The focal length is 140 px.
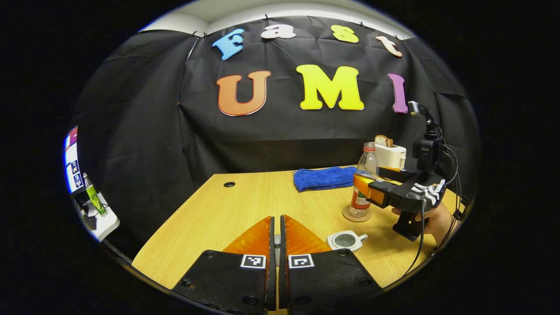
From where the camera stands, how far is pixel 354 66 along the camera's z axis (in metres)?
0.53

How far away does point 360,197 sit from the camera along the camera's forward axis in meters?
0.29

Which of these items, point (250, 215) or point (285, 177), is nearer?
point (250, 215)

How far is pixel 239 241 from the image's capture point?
90 mm

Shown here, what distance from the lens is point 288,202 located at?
424 millimetres

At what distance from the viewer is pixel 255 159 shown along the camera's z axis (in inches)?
27.79

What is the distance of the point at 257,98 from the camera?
64.0 cm

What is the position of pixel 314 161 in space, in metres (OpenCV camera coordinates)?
(0.182, 0.012, 0.695)

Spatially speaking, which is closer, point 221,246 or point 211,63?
point 221,246

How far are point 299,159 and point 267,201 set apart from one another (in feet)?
1.09

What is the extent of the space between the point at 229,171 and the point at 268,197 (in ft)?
1.20

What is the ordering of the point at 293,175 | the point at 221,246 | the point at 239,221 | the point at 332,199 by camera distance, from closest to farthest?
the point at 221,246 < the point at 239,221 < the point at 332,199 < the point at 293,175

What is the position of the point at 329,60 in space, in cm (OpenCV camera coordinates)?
(27.8, -62.1, 54.4)

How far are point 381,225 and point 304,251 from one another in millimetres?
327

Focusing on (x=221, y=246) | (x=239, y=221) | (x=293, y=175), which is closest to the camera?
(x=221, y=246)

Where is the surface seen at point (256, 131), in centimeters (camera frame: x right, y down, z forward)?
(-11.0, -15.3, 66.3)

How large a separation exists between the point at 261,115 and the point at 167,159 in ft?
1.87

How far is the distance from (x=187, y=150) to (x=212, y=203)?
45.9cm

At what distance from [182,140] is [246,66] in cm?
60.5

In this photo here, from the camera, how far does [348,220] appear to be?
30.8cm

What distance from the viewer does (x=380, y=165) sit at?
524mm

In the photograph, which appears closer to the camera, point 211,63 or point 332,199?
point 332,199

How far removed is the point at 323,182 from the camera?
0.50m
